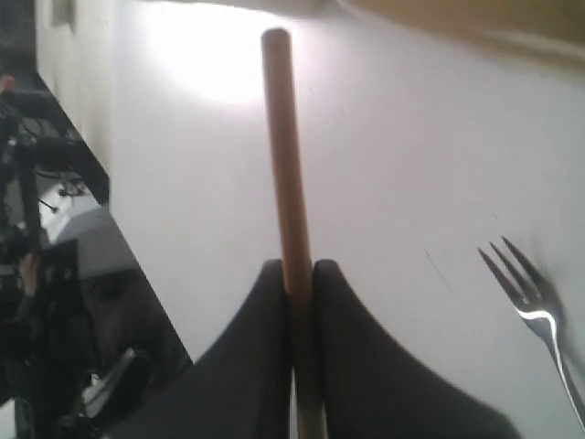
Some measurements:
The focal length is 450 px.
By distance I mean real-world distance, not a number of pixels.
How far from the point at (305, 343) is the point at (410, 412)?
approx. 2.7 cm
From where this photo was taken, how far away is the fork at (536, 305)?
approx. 24.2 cm
Judging from the image, how far is the fork at (536, 305) from the point at (390, 146)?
approx. 14.1 cm
Between the point at (113, 113) and the point at (468, 151), how far is it?
approx. 86.2 cm
Relative to the camera, is the point at (410, 412) farther off than the point at (390, 146)? True or false?
false
Not the pixel distance, the real one: how far is the point at (409, 178) from the point at (490, 77)?
approx. 8.3 cm
Compare the depth of the point at (305, 343) and the point at (468, 151). Which is farther?
the point at (468, 151)
Determine whether the point at (490, 77) is positioned at a distance of less than 10 cm from the camera. True or false?
false
